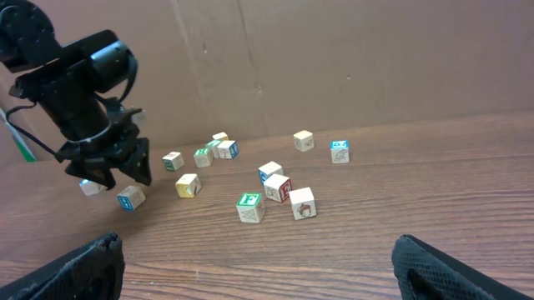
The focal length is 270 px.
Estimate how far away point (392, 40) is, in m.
0.514
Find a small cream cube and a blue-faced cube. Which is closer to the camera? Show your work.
Small cream cube: pixel (303, 137), depth ≈ 54.1 cm
Blue-faced cube: pixel (338, 145), depth ≈ 47.9 cm
Depths: 47.9 < 54.1
Answer: blue-faced cube
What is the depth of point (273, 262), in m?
0.318
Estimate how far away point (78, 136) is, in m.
0.354
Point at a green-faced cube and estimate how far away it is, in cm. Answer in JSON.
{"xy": [203, 155], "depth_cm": 57.1}
